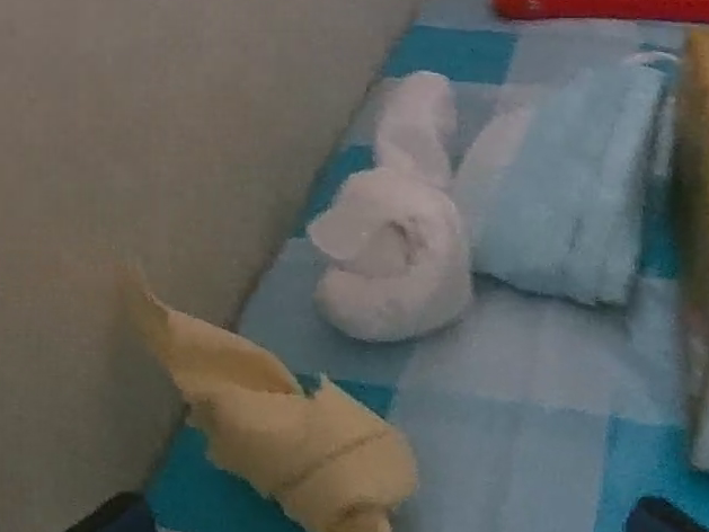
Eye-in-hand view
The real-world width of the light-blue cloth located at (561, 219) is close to 0.043 meters.
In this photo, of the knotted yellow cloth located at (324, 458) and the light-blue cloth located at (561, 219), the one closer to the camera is the knotted yellow cloth.
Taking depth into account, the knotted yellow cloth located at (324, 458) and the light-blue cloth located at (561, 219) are 0.102 meters apart.
